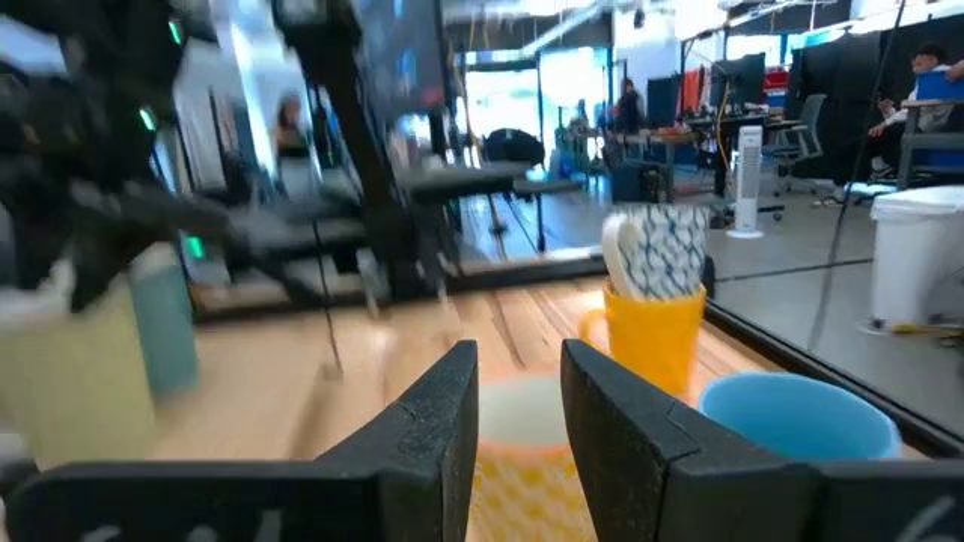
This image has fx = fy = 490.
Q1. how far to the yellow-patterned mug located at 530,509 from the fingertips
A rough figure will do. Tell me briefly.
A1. Close to 7 in.

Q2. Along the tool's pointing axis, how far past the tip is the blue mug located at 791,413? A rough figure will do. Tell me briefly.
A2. 6 in forward.

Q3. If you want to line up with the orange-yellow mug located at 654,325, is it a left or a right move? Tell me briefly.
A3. Should be right.

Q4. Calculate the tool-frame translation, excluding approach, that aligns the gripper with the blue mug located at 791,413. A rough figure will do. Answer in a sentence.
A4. The sideways and vertical offset from the gripper's axis to the blue mug located at 791,413 is 7 in to the right and 5 in down.

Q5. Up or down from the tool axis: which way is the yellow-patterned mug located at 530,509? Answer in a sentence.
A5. For pointing at the yellow-patterned mug located at 530,509, the required vertical shift in the gripper frame is down.

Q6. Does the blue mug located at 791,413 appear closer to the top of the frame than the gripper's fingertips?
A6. No.

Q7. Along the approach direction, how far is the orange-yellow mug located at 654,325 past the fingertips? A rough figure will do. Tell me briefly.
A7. Looks like 12 in.

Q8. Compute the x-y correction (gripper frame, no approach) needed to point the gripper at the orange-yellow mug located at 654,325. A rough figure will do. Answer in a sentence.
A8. To line the gripper up with the orange-yellow mug located at 654,325 in its own frame, it should move 6 in to the right and 6 in down.

